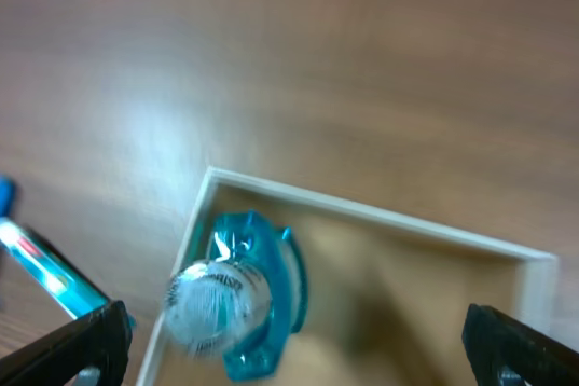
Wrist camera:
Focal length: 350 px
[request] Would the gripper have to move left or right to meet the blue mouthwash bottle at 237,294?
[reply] Left
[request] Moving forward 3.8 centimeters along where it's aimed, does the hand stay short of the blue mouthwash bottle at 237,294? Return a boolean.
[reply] False
